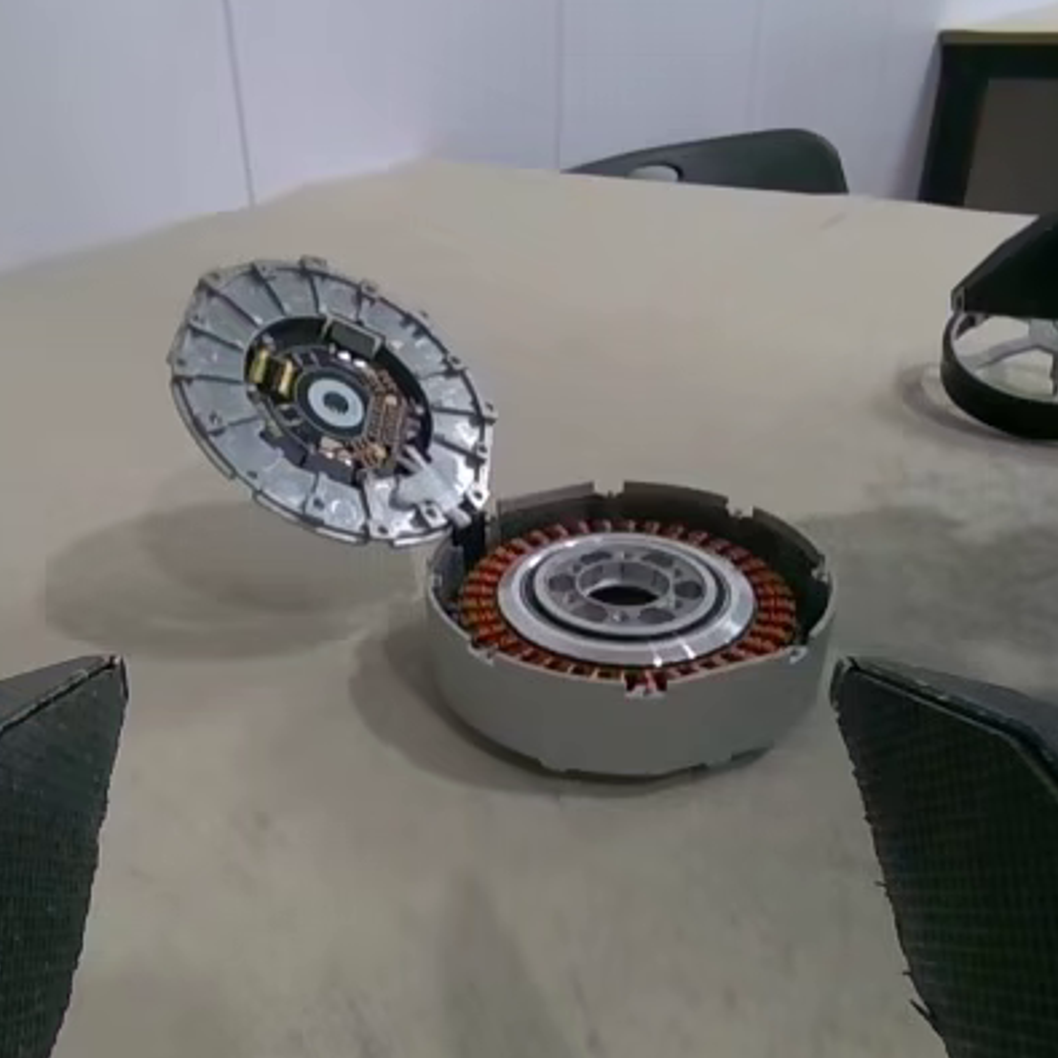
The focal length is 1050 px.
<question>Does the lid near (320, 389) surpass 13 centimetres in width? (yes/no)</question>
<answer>No.</answer>
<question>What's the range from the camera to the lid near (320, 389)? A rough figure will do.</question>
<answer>It's roughly 27 centimetres from the lens.</answer>
